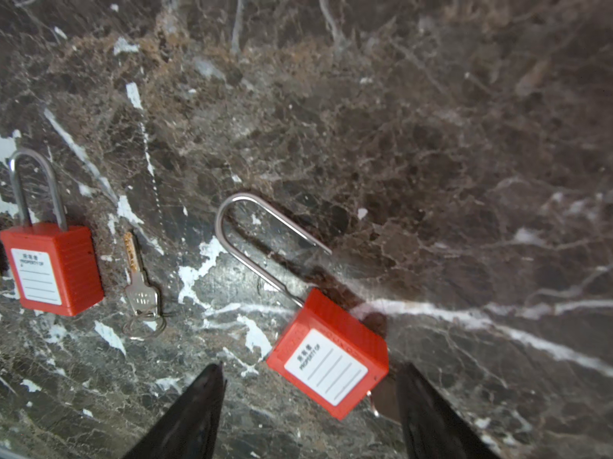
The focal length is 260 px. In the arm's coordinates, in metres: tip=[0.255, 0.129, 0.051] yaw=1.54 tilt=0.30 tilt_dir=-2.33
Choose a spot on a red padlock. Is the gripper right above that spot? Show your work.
Red padlock: pixel (327, 354)
Where the gripper would land: (315, 338)
Error right in the picture ≈ 0.005 m
Error up in the picture ≈ -0.008 m
Picture right, in the arm's axes = (cos(yaw), sin(yaw)) = (cos(1.54), sin(1.54)) = (0.031, 1.000)
Picture up, in the arm's axes = (-sin(yaw), cos(yaw)) = (-1.000, 0.031)
Move = error right · picture right + error up · picture up = 0.005 · (0.031, 1.000) + (-0.008) · (-1.000, 0.031) = (0.008, 0.005) m
New position = tip + move = (0.255, 0.129) + (0.008, 0.005) = (0.263, 0.134) m
Length of the move = √(0.008² + 0.005²) = 0.009 m
Lined up (within 0.02 m)? 0.009 < 0.02, so yes
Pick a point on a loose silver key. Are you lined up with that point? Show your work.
Loose silver key: pixel (139, 278)
Where the gripper would land: (315, 338)
Error right in the picture ≈ -0.109 m
Error up in the picture ≈ 0.008 m
Picture right, in the arm's axes = (cos(yaw), sin(yaw)) = (cos(1.54), sin(1.54)) = (0.031, 1.000)
Picture up, in the arm's axes = (-sin(yaw), cos(yaw)) = (-1.000, 0.031)
Move = error right · picture right + error up · picture up = -0.109 · (0.031, 1.000) + 0.008 · (-1.000, 0.031) = (-0.011, -0.109) m
New position = tip + move = (0.255, 0.129) + (-0.011, -0.109) = (0.244, 0.020) m
Length of the move = √((-0.011)² + (-0.109)²) = 0.110 m
Lined up (within 0.02 m)? 0.110 ≥ 0.02, so no
